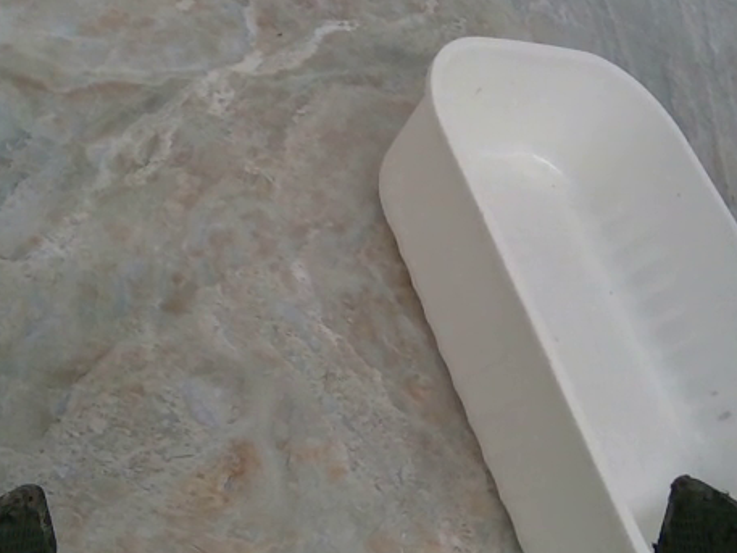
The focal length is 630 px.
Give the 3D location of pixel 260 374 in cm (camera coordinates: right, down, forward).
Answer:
(-3.8, 3.5, 22.3)

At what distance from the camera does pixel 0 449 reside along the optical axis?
172mm

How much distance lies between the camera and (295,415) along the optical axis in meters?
0.222

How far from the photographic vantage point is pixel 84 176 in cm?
22.5

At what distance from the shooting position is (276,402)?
22.1 centimetres

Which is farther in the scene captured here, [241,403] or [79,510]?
[241,403]

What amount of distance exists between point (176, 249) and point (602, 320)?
0.712 feet

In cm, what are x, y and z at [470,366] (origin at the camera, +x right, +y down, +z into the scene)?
(3.9, 3.4, 24.1)

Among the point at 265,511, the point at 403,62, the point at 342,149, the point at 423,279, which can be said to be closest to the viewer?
the point at 265,511

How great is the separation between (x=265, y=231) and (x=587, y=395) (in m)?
0.168

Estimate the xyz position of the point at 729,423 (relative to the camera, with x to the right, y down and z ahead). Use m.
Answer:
(0.175, 0.071, 0.308)

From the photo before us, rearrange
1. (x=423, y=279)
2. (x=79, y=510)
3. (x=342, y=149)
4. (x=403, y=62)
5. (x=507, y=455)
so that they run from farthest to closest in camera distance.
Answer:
(x=403, y=62) > (x=342, y=149) > (x=423, y=279) > (x=507, y=455) > (x=79, y=510)

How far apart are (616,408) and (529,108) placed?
0.154 metres

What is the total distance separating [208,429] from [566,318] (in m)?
0.189

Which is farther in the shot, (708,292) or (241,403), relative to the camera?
(708,292)

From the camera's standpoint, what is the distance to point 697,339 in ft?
1.046

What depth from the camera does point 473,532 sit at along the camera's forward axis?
23.5 centimetres

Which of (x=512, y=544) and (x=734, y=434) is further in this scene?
(x=734, y=434)

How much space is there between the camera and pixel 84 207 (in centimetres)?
21.9

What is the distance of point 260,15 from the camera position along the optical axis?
311 mm

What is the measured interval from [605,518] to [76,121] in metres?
0.228

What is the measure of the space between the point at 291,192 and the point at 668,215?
0.637 feet

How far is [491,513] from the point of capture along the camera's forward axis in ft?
0.797
